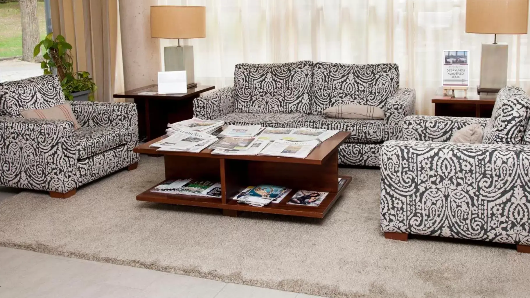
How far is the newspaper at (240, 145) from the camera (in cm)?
360.7
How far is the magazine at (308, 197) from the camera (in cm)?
363.1
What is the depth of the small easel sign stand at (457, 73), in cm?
473.8
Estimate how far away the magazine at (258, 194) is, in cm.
367.0
